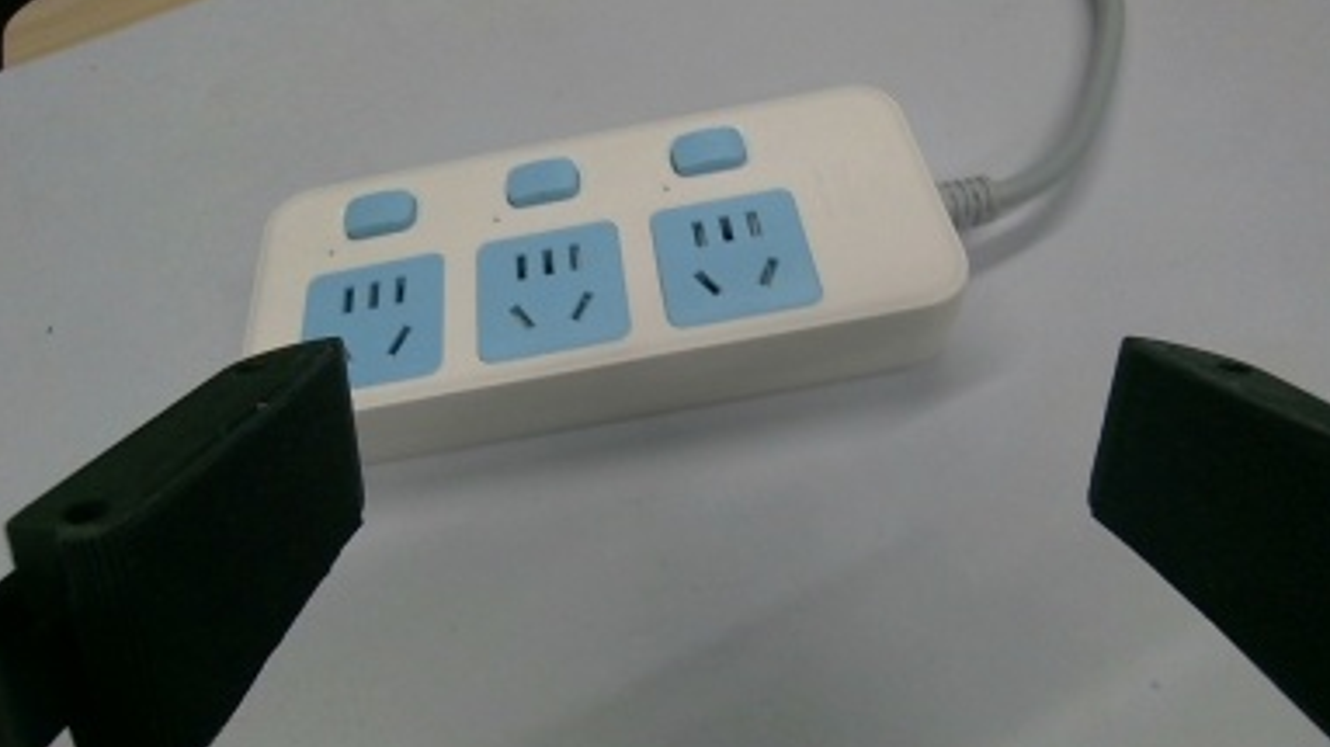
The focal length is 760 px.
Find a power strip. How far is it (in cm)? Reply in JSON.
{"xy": [710, 258], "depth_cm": 17.1}
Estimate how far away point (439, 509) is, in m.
0.181
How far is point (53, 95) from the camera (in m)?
0.282
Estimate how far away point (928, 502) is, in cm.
16.8
